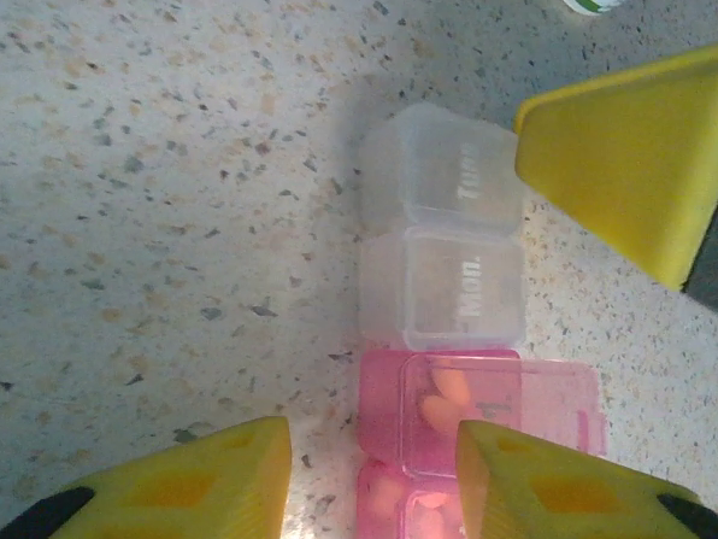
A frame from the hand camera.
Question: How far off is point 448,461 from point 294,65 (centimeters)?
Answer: 10.1 cm.

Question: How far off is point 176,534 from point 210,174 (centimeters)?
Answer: 7.4 cm.

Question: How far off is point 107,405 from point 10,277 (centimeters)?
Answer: 3.0 cm.

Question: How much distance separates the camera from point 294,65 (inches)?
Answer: 4.7 in.

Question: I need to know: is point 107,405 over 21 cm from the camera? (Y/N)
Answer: N.

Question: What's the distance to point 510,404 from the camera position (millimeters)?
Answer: 98 mm.

